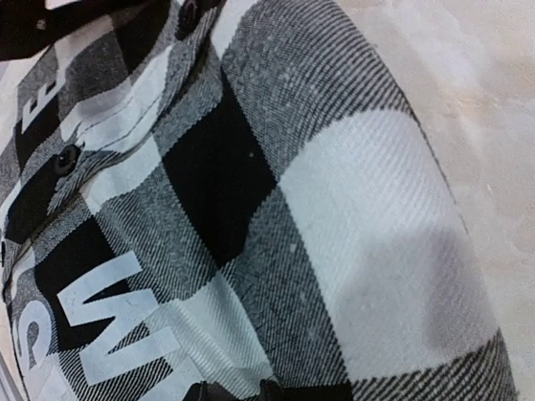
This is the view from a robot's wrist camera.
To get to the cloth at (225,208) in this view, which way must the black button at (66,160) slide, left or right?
Right.
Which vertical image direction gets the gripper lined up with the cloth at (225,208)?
Up.
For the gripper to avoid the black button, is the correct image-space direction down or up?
Down.
